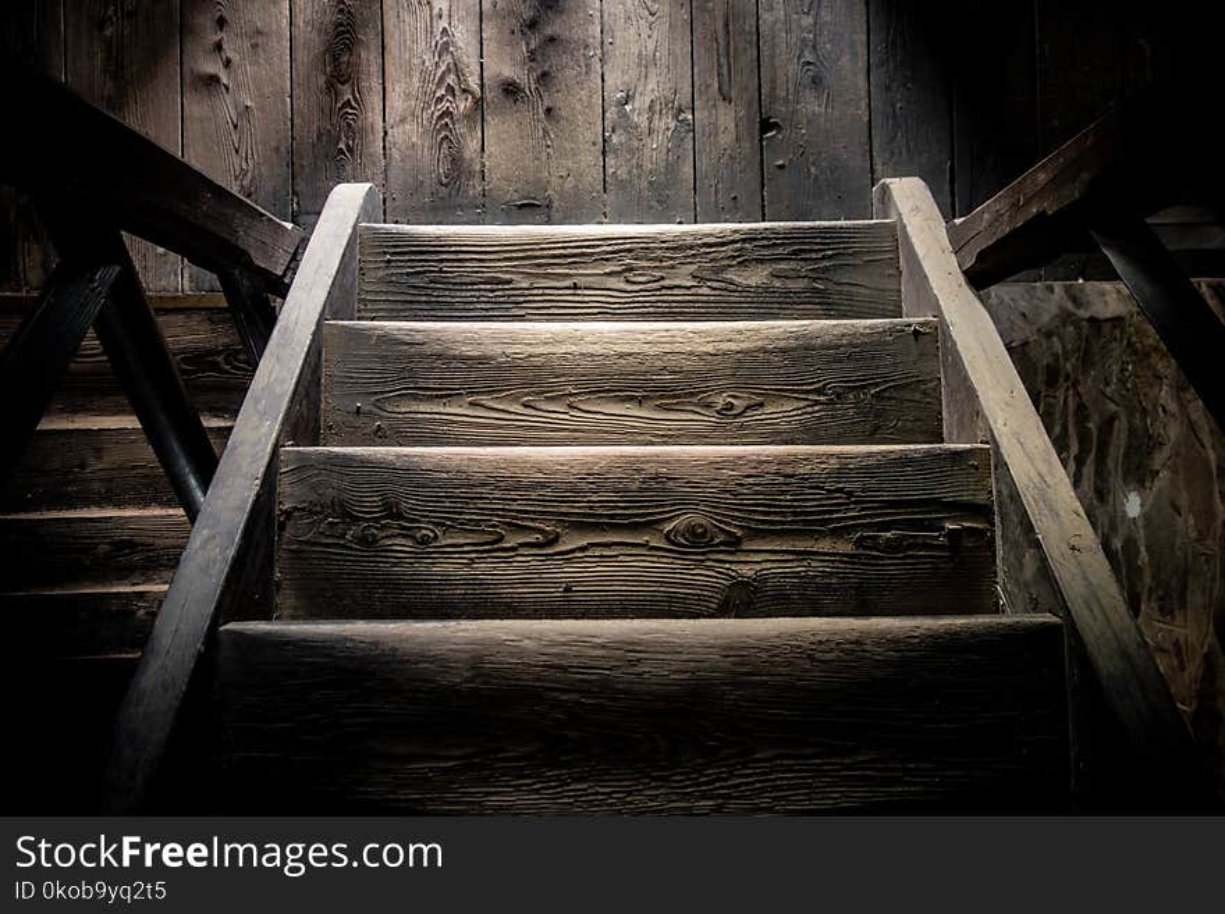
Which is more close to camera, the weathered wood plank at x=643, y=714 or the surface at x=130, y=351? Answer: The weathered wood plank at x=643, y=714
Say how much deeper the surface at x=67, y=594 sits than the diagonal wooden beam at x=139, y=351. Report lengths in centimeters. Answer: Roughly 46 cm
camera to the top stair step at x=629, y=271 distance pls
Report lengths in centimeters. Answer: Roughly 170 cm
What distance is the wooden staircase at x=641, y=541 from the camera at, in centimeters? Answer: Roughly 127 cm
Is it the surface at x=274, y=706 or the surface at x=788, y=73 that's closer to the camera? Answer: The surface at x=274, y=706
